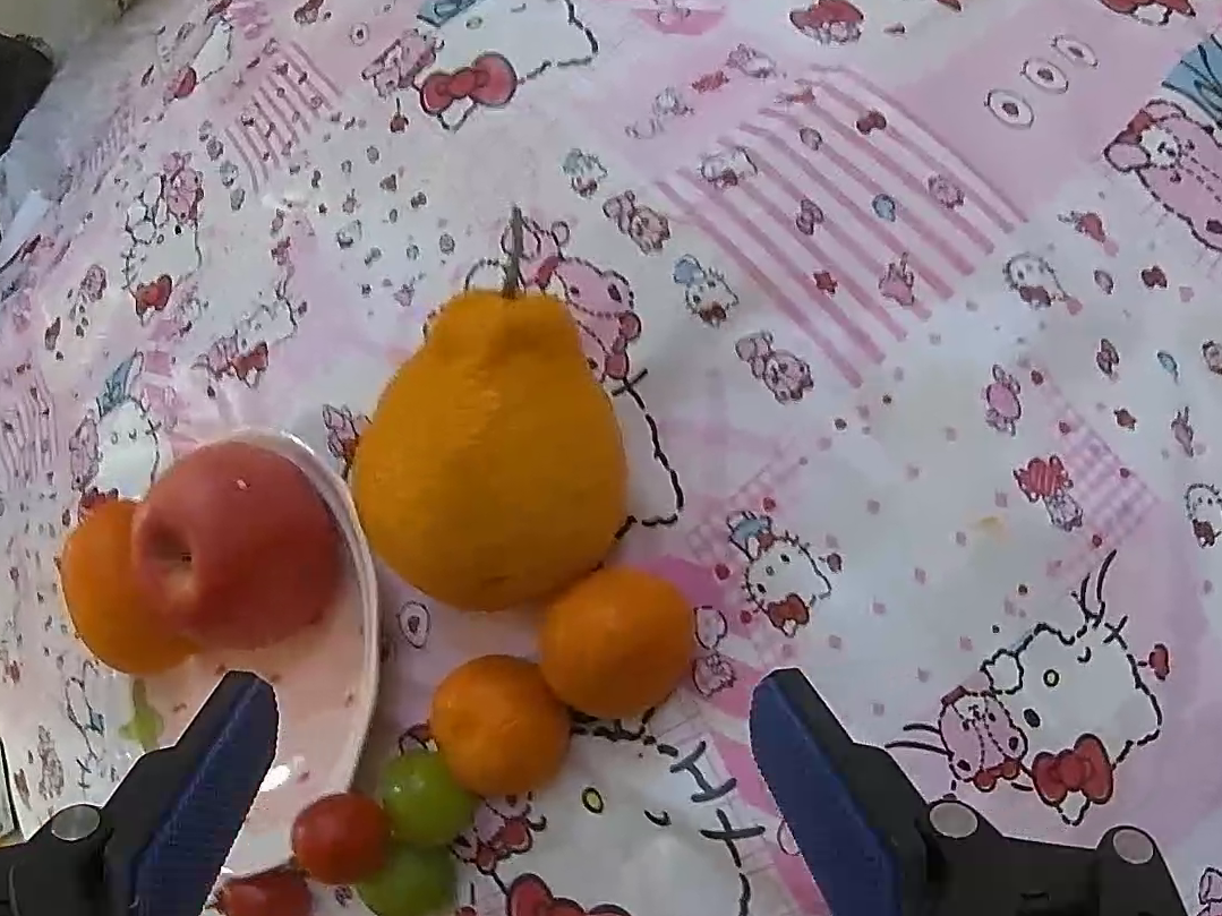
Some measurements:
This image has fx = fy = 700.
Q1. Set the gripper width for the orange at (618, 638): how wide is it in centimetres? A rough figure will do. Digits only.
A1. 5

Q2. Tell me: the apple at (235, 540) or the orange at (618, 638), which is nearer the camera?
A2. orange

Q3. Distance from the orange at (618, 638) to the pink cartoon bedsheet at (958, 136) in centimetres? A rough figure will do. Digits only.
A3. 19

